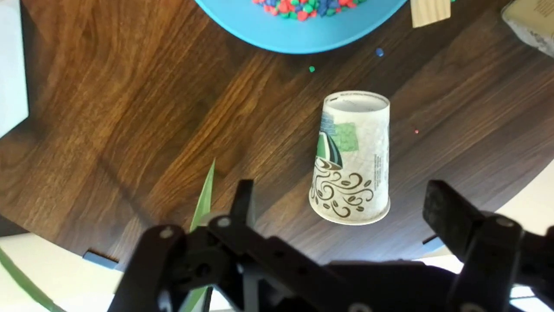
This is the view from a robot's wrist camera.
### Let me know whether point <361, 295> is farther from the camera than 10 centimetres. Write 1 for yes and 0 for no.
0

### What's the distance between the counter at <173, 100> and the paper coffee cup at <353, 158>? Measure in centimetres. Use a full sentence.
The distance separating the counter at <173, 100> and the paper coffee cup at <353, 158> is roughly 19.6 centimetres.

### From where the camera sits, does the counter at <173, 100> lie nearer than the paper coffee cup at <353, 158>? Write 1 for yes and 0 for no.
0

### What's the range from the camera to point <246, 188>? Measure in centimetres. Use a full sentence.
The depth of point <246, 188> is 14.4 centimetres.

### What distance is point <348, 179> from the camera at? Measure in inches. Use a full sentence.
The z-distance from the camera to point <348, 179> is 11.8 inches.

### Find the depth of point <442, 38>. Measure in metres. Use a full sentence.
Point <442, 38> sits 0.291 metres from the camera.

